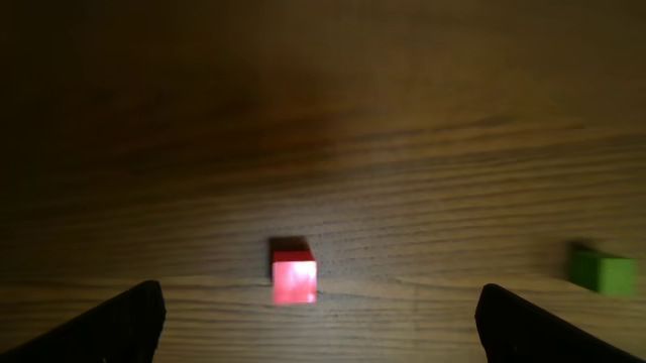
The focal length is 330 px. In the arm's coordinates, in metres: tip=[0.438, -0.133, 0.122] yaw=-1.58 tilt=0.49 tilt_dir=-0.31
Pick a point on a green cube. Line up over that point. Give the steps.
Green cube: at (602, 271)
Going straight down, the gripper lands at: (289, 233)
Gap right in the image ≈ 0.225 m
Gap up in the image ≈ -0.021 m
Image right, in the arm's axes = (cos(yaw), sin(yaw)) = (cos(-1.58), sin(-1.58)) = (-0.009, -1.000)
Image up, in the arm's axes = (-sin(yaw), cos(yaw)) = (1.000, -0.009)
Move = gap right × image right + gap up × image up = 0.225 × (-0.009, -1.000) + (-0.021) × (1.000, -0.009) = (-0.023, -0.225) m
Goal = tip + move = (0.438, -0.133) + (-0.023, -0.225) = (0.415, -0.358) m
Distance to move = √((-0.023)² + (-0.225)²) = 0.226 m
Lined up already (within 0.02 m)? 0.226 ≥ 0.02, so no
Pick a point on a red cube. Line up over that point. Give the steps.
Red cube: at (295, 263)
Going straight down, the gripper lands at: (289, 233)
Gap right in the image ≈ 0.002 m
Gap up in the image ≈ -0.015 m
Image right, in the arm's axes = (cos(yaw), sin(yaw)) = (cos(-1.58), sin(-1.58)) = (-0.009, -1.000)
Image up, in the arm's axes = (-sin(yaw), cos(yaw)) = (1.000, -0.009)
Move = gap right × image right + gap up × image up = 0.002 × (-0.009, -1.000) + (-0.015) × (1.000, -0.009) = (-0.015, -0.002) m
Goal = tip + move = (0.438, -0.133) + (-0.015, -0.002) = (0.423, -0.135) m
Distance to move = √((-0.015)² + (-0.002)²) = 0.015 m
Lined up already (within 0.02 m)? 0.015 < 0.02, so yes
